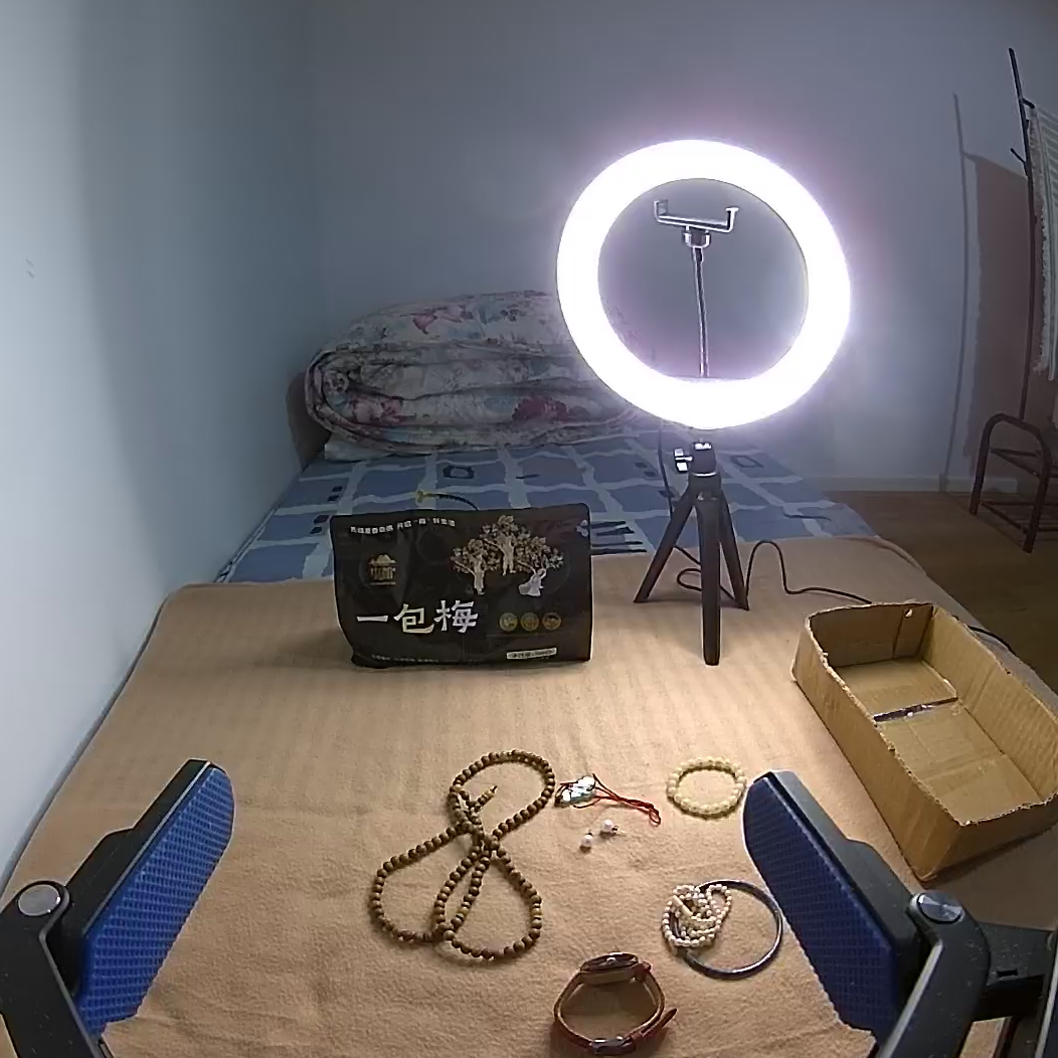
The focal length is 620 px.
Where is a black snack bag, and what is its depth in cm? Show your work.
Pixel: (455, 583)
Edge pixels: (335, 591), (590, 582)
Span in the image = sqrt((590 - 335)**2 + (591 - 582)**2) = 255 px
True span ~ 23.6 cm
Distance from the camera = focal length * true span / span in the image = 620 * 23.6 / 255 = 57.4 cm
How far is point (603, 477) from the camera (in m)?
1.104
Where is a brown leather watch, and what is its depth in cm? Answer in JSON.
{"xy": [605, 970], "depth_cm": 28.8}
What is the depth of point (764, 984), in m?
0.277
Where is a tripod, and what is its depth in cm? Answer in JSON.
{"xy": [717, 538], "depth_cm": 56.4}
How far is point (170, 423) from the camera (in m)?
0.728
